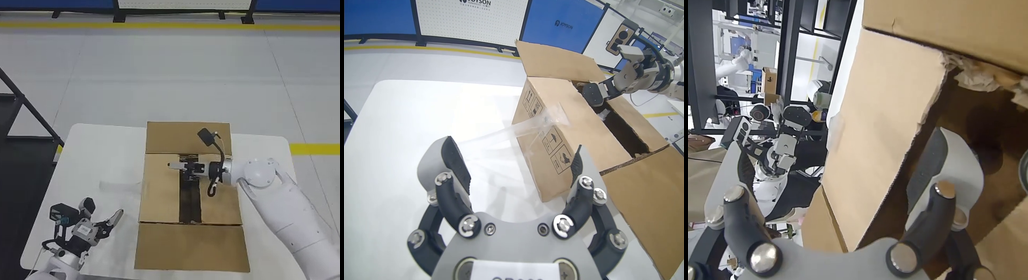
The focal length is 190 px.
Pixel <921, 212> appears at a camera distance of 7.6 centimeters.
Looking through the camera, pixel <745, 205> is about 7.5 centimeters away.
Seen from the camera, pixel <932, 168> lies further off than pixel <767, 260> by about 3.1 centimeters.
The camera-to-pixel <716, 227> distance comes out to 7.5 centimeters.
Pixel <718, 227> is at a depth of 7.5 centimeters.
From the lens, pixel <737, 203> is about 7.5 centimeters away.
